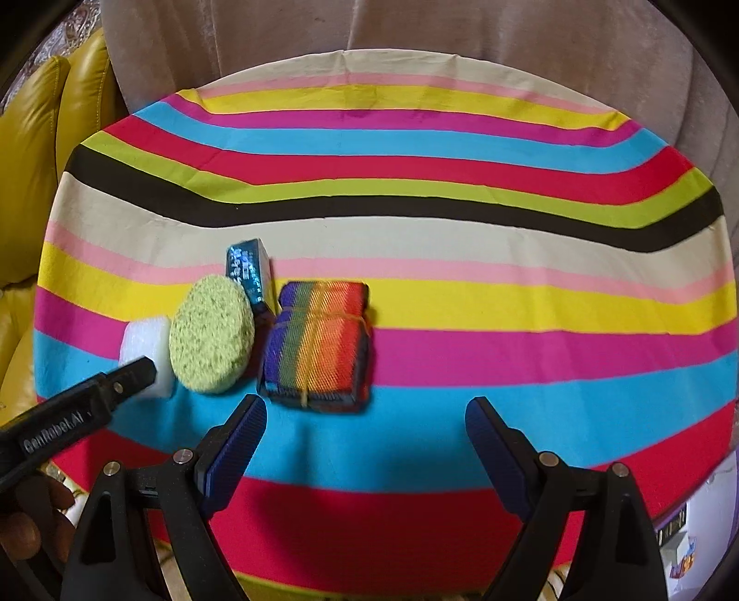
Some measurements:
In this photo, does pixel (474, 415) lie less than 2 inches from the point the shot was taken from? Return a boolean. false
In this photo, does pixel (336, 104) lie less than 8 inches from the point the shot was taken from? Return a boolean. false
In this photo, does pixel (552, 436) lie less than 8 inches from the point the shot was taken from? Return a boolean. true
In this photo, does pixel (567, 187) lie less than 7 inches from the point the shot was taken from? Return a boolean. false
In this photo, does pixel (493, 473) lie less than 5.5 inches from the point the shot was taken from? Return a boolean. true
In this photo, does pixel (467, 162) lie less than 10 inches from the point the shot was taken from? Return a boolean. false
